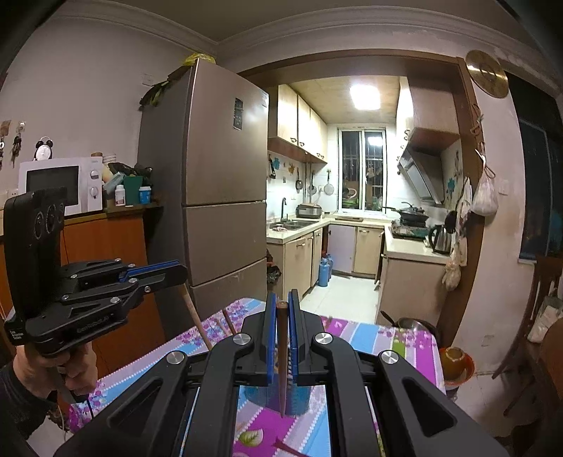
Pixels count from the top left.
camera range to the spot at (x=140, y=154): 1.04 metres
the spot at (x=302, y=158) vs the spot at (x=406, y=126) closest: The spot at (x=406, y=126)
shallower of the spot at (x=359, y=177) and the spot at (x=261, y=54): The spot at (x=261, y=54)
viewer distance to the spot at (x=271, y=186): 2.53 metres
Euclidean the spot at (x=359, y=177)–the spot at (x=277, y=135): 1.94 metres
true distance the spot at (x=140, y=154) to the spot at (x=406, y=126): 2.00 metres
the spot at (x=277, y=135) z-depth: 1.79 metres
